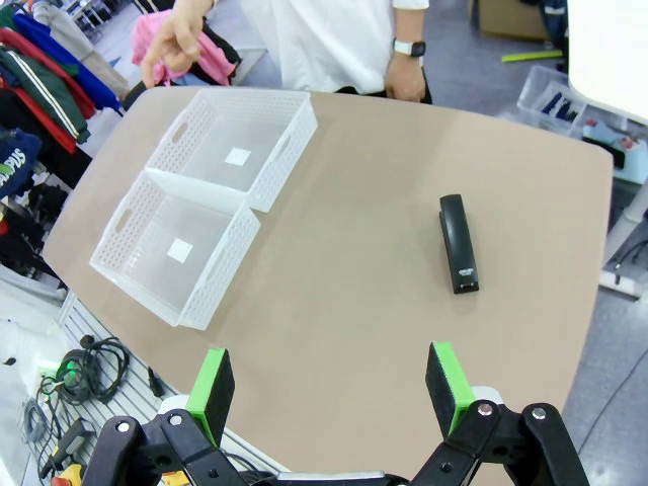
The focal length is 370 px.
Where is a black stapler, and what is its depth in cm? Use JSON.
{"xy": [458, 245], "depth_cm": 42.0}
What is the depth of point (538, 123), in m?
1.46
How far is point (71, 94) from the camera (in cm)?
149.3
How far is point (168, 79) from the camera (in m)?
1.97
